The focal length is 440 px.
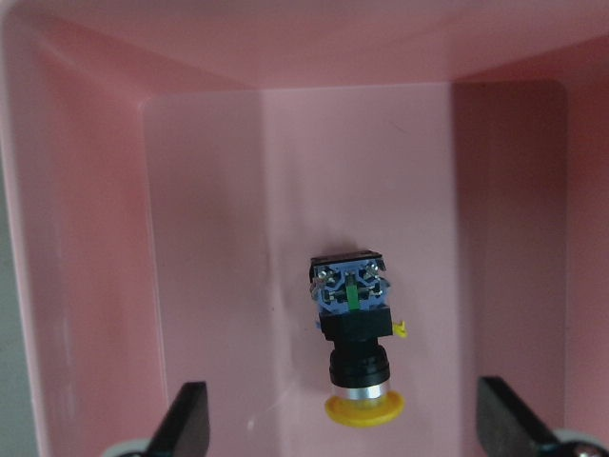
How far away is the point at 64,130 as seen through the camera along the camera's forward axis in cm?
14.4

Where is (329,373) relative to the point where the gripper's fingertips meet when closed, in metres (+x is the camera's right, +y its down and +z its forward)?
(0.000, 0.018, 0.072)

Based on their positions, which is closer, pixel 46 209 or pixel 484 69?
pixel 46 209

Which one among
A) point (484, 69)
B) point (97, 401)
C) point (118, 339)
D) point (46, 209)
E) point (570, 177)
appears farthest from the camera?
point (570, 177)

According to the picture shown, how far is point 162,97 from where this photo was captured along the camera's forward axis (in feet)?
0.70

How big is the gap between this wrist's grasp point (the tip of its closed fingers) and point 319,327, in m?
0.05

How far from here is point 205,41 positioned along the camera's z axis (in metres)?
0.16

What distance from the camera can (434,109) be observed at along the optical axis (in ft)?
0.73

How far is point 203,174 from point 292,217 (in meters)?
0.05

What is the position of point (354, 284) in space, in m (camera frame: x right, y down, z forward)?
(0.022, 0.025, 0.201)

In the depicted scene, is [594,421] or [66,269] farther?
[594,421]

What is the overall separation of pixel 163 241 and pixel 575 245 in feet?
0.69

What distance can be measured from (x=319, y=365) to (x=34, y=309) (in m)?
0.14

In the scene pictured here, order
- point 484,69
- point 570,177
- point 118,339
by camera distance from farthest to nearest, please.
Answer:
point 570,177 > point 484,69 > point 118,339

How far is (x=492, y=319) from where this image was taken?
0.23 metres

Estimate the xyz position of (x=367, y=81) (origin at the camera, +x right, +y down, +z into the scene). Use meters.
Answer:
(0.030, -0.072, 0.215)

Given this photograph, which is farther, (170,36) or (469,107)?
(469,107)

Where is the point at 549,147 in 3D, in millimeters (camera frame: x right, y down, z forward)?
(126, -43, 227)

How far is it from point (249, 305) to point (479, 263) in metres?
0.12

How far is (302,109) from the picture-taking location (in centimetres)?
21.9

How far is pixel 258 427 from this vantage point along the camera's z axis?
23.2 cm

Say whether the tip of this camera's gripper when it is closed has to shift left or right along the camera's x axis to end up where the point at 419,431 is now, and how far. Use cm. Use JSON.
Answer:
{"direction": "right", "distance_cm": 4.9}

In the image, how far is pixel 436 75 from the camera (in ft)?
0.69

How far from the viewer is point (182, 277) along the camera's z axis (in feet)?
0.73

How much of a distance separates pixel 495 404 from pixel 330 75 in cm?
14.9

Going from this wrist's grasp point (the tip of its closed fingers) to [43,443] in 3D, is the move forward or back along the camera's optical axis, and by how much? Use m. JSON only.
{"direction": "back", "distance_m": 0.032}

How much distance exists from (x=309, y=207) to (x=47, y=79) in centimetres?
12.5
